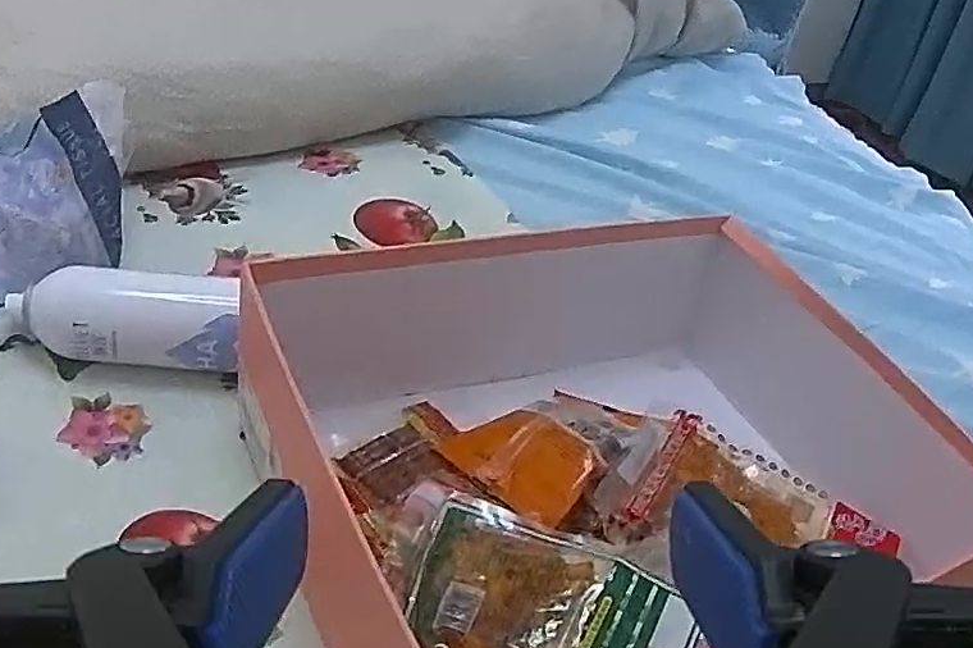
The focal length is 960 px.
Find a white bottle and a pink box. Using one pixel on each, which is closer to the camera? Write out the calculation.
White bottle: pixel (97, 314), depth ≈ 54.7 cm
Pink box: pixel (681, 314), depth ≈ 67.7 cm
Compare the depths: 54.7 < 67.7
Closer to the camera: white bottle
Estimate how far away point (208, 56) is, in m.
0.767
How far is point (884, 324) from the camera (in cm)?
76.9
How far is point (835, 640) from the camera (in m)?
0.080
